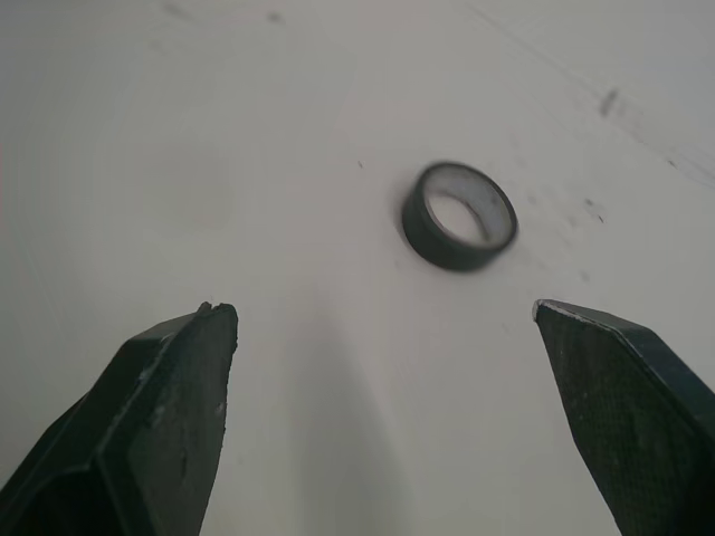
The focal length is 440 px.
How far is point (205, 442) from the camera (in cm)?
7.7
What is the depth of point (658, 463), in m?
0.061
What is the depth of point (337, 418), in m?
0.136
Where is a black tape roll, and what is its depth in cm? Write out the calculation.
Position in the image: (458, 181)
Endpoints: (418, 179), (495, 256)
Apparent size = sqrt((495 - 418)^2 + (256 - 179)^2) = 109 px
True size: about 4.5 cm
Distance from the camera = focal length * true size / apparent size = 440 * 4.5 / 109 = 18.2 cm
